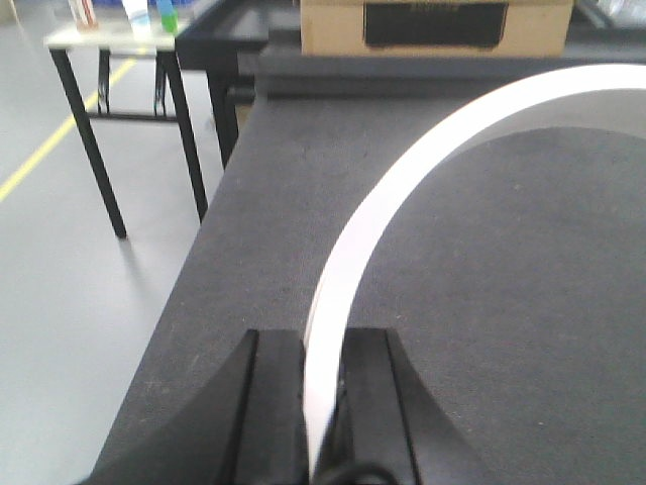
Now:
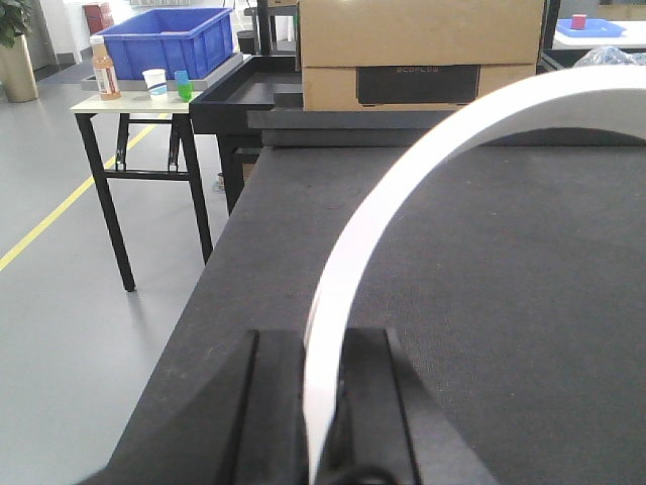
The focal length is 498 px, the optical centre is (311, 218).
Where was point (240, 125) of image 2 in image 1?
[231, 68]
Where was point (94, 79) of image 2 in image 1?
[68, 6]
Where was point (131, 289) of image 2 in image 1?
[123, 237]
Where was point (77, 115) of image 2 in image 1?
[52, 51]
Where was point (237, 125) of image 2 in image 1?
[228, 65]
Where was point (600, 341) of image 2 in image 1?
[639, 354]
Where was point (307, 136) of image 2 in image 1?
[306, 85]
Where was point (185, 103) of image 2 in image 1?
[170, 36]
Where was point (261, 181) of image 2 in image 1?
[255, 140]
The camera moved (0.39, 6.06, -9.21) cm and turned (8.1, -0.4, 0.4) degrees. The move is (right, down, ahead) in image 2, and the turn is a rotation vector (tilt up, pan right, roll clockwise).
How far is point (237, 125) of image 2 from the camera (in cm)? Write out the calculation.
Same point in image 1: (228, 65)
Lens distortion: small
With the camera's turn undone = (228, 65) rotated by (-8.1, 0.4, -0.4) degrees = (233, 140)
Disparity in y = 140 - 125 = 15 px
Pixels from centre = 140 - 218 = -78 px
Depth = (focal length · move down - pixels from centre · move ahead) / disparity = (498 · 6.06 - (-78) · (-9.21)) / 15 = (3017.88 - 718.38) / 15 = 2299.5 / 15 = 153.3 cm
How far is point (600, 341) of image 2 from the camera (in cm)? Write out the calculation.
Same point in image 1: (639, 354)
Lens distortion: small
With the camera's turn undone = (639, 354) rotated by (-8.1, 0.4, -0.4) degrees = (662, 432)
Disparity in y = 432 - 341 = 91 px
Pixels from centre = 432 - 218 = 214 px
Depth = (focal length · move down - pixels from centre · move ahead) / disparity = (498 · 6.06 - 214 · (-9.21)) / 91 = (3017.88 - (-1970.94)) / 91 = 4988.82 / 91 = 54.8 cm
